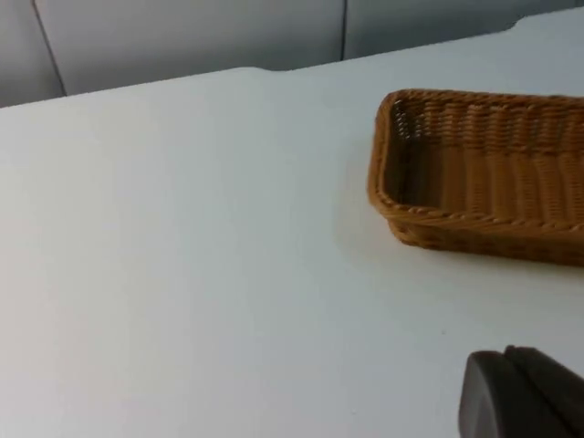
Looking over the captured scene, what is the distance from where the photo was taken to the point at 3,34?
2.319 ft

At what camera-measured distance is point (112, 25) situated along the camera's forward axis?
73.2cm

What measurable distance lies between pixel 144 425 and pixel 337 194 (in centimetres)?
29.4

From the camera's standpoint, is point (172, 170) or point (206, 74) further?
point (206, 74)

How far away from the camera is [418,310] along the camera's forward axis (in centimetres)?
48.4

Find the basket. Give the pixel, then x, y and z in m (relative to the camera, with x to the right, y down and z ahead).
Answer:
(455, 216), at (0.136, -0.011, 0.475)

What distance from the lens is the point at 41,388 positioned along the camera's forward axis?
17.35 inches

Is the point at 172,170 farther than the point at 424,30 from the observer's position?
No

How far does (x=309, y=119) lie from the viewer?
685 mm

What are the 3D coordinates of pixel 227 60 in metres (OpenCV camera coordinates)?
(-0.097, -0.240, 0.802)

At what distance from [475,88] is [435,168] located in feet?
0.598

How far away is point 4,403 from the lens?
432 mm

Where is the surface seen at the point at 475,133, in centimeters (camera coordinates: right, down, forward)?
(19.6, -10.4, 61.2)

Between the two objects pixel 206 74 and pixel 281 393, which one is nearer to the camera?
pixel 281 393

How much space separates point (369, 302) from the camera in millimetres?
492

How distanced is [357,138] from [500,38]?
314mm

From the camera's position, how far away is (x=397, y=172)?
570 millimetres

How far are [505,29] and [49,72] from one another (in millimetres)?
669
